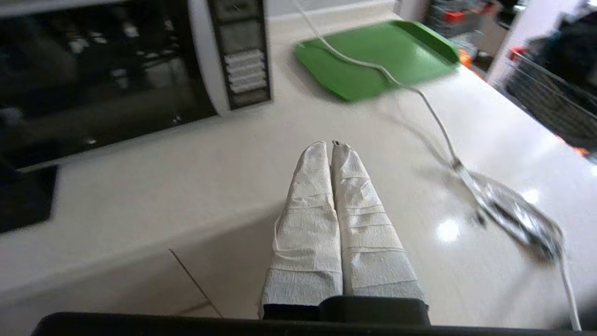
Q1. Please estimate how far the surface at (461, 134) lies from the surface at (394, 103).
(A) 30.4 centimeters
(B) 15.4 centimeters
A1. (B) 15.4 centimeters

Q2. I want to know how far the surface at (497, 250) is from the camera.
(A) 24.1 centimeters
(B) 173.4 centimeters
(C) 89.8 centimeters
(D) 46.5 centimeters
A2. (D) 46.5 centimeters

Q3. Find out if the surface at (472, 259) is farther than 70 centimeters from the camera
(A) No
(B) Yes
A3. (A) No

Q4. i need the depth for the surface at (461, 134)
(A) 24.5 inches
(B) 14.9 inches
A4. (A) 24.5 inches

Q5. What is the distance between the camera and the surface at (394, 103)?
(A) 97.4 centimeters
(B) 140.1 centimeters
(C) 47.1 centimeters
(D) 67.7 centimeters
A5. (D) 67.7 centimeters

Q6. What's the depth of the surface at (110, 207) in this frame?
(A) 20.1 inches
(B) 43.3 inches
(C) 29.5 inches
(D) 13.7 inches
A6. (A) 20.1 inches

